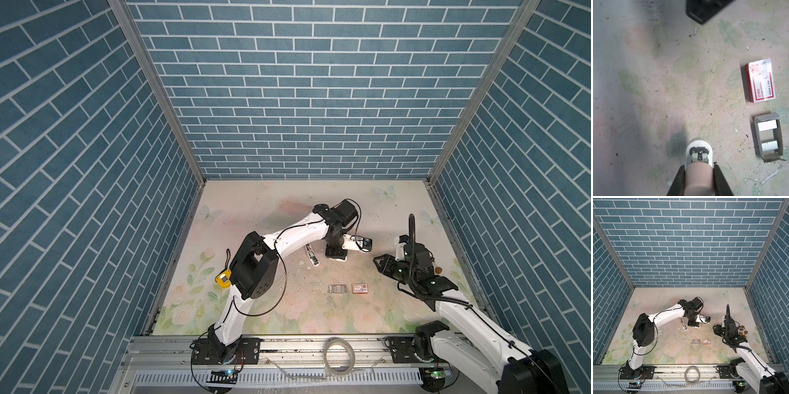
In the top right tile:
[request] Measure the width of the red-and-white staple box located at <760, 81> from the image.
[reply] About 3.3 cm.
[request] Give me the range from the camera to the red-and-white staple box located at <760, 81>.
[reply] About 15.1 cm.
